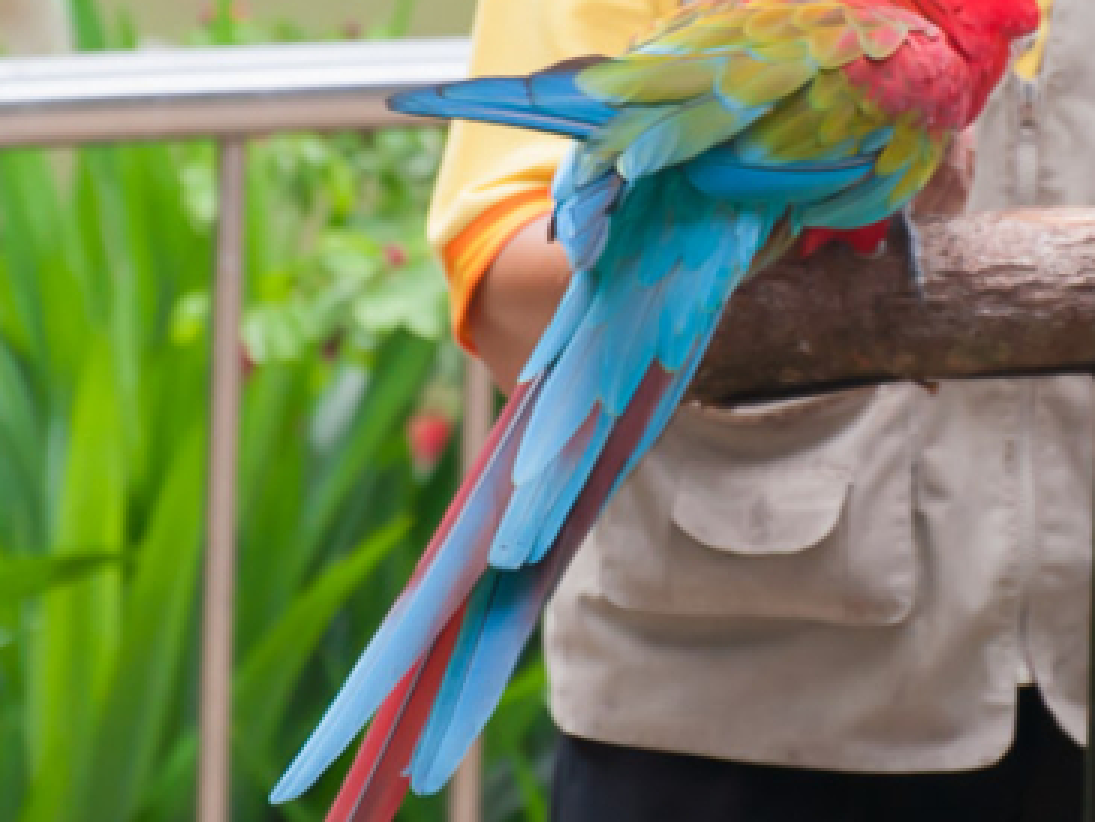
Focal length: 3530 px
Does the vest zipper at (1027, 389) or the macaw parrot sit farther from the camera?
vest zipper

